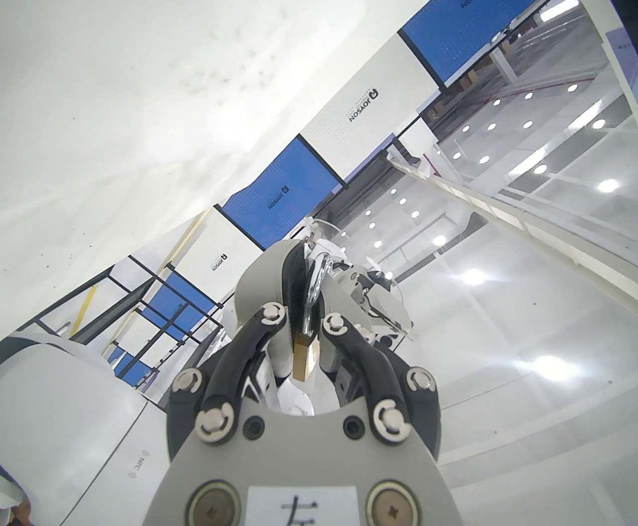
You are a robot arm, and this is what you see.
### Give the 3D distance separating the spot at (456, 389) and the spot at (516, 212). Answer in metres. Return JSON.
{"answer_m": 5.563}

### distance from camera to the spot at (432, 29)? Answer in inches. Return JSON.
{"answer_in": 85.9}

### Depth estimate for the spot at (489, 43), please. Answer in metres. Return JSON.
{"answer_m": 2.146}

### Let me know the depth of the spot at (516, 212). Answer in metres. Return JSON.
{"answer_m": 6.756}

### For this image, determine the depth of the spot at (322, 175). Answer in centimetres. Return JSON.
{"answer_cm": 308.7}

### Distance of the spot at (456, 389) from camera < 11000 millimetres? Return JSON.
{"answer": true}

